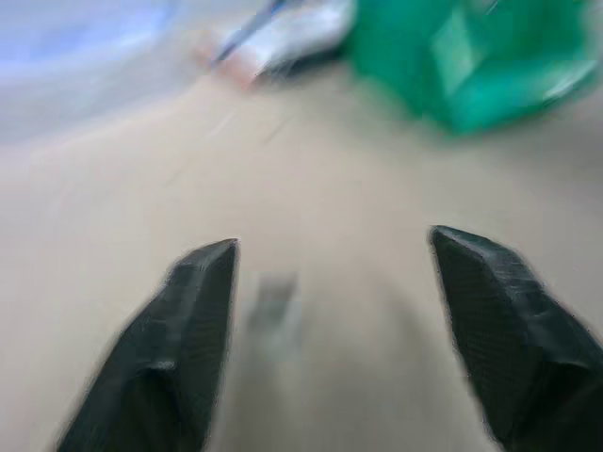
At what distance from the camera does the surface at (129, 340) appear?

2.4 inches

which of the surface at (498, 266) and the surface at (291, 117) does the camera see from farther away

the surface at (291, 117)

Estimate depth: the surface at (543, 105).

9.8 inches

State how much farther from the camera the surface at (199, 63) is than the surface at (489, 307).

10.9 inches

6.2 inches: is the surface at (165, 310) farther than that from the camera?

no

